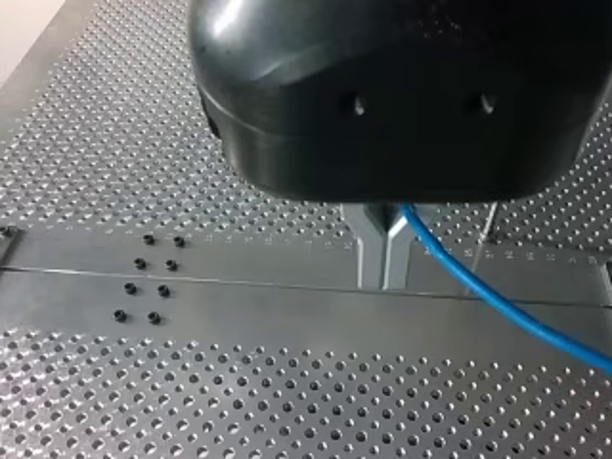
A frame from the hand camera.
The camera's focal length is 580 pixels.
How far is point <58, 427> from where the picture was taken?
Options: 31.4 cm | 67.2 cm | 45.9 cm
45.9 cm
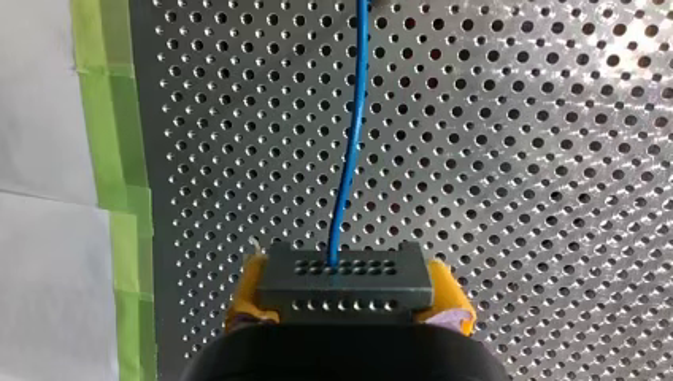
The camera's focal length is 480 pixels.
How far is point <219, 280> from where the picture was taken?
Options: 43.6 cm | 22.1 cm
43.6 cm
